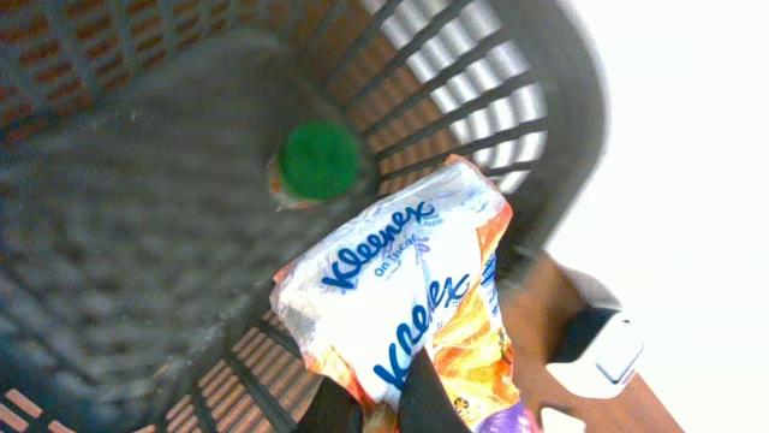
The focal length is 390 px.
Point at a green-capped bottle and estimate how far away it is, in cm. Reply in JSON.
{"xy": [320, 159], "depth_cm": 31.2}
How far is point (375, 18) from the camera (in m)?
0.32
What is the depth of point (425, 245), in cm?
9.0
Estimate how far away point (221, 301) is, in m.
0.34
